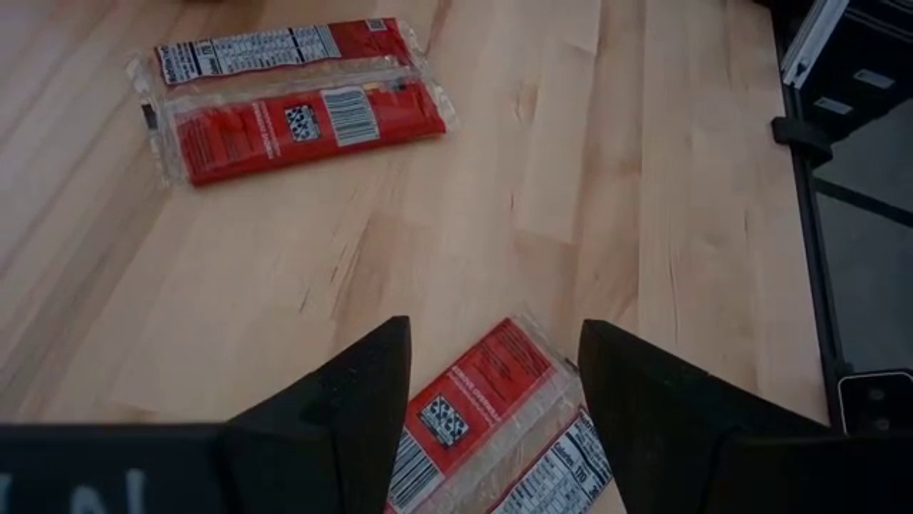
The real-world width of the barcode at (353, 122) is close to 1.1 inches.
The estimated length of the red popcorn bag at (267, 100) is 7.2 inches.
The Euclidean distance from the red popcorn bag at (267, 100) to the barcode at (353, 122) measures 2.1 inches.
